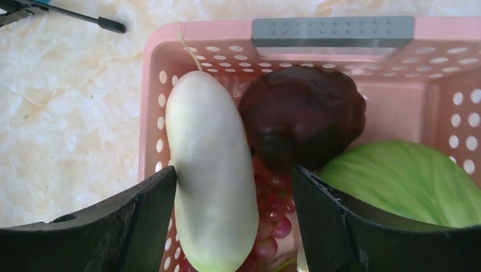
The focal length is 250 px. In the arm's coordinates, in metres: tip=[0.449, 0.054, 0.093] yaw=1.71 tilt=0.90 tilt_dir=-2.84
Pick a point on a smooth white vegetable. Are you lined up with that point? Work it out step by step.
Smooth white vegetable: at (212, 170)
Where the gripper would land if it went straight down: (234, 171)
Offset right in the image ≈ -0.010 m
Offset up in the image ≈ 0.002 m
Image right, in the arm's axes = (cos(yaw), sin(yaw)) = (cos(1.71), sin(1.71)) = (-0.139, 0.990)
Image up, in the arm's axes = (-sin(yaw), cos(yaw)) = (-0.990, -0.139)
Move = offset right × image right + offset up × image up = -0.010 × (-0.139, 0.990) + 0.002 × (-0.990, -0.139) = (-0.001, -0.010) m
Target = tip + move = (0.449, 0.054) + (-0.001, -0.010) = (0.448, 0.044) m
Distance to move = √((-0.001)² + (-0.010)²) = 0.010 m
Lined up (within 0.02 m)? 0.010 < 0.02, so yes
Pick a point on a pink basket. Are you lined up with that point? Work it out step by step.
Pink basket: at (153, 73)
Where the gripper would land if it went straight down: (234, 171)
Offset right in the image ≈ -0.048 m
Offset up in the image ≈ 0.059 m
Image right, in the arm's axes = (cos(yaw), sin(yaw)) = (cos(1.71), sin(1.71)) = (-0.139, 0.990)
Image up, in the arm's axes = (-sin(yaw), cos(yaw)) = (-0.990, -0.139)
Move = offset right × image right + offset up × image up = -0.048 × (-0.139, 0.990) + 0.059 × (-0.990, -0.139) = (-0.052, -0.056) m
Target = tip + move = (0.449, 0.054) + (-0.052, -0.056) = (0.397, -0.002) m
Distance to move = √((-0.052)² + (-0.056)²) = 0.076 m
Lined up (within 0.02 m)? 0.076 ≥ 0.02, so no
